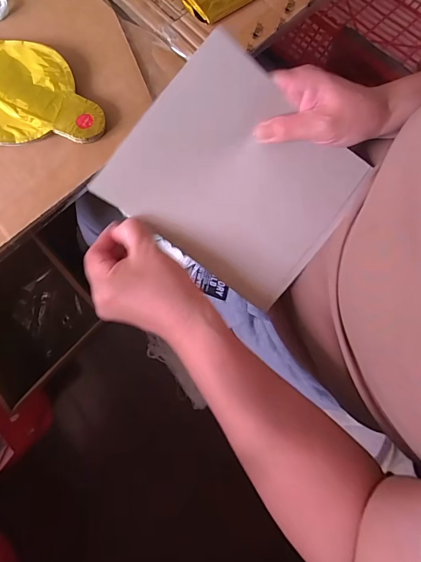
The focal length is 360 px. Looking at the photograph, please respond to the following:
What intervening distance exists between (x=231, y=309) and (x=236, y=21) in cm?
32.2

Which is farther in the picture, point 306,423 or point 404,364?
point 306,423

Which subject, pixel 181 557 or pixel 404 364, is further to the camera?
pixel 181 557

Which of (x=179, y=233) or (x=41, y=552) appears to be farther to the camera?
(x=41, y=552)

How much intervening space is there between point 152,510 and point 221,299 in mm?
1204

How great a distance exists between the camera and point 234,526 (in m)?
1.44

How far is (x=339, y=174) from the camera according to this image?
13.23 inches

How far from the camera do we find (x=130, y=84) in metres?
0.31

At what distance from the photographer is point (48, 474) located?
1.29 metres

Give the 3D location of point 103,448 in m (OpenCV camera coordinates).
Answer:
(-0.400, 0.559, 1.448)

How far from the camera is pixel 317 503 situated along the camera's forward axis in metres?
0.31

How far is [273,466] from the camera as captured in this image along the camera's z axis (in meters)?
0.31

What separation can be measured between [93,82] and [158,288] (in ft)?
0.68

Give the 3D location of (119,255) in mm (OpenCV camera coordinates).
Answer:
(-83, -25, 322)

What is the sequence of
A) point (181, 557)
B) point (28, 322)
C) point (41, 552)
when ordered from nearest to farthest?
point (28, 322) → point (41, 552) → point (181, 557)

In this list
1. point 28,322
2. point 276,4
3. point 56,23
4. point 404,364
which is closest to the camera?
point 404,364

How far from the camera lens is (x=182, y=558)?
1370 mm

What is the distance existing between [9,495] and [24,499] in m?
0.05

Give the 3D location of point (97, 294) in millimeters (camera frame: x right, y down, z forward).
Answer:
(-93, 8, 295)

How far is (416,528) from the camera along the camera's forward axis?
252 mm

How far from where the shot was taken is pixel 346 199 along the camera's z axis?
1.114 feet

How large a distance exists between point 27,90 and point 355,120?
29.0 centimetres

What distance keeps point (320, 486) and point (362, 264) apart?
0.15m
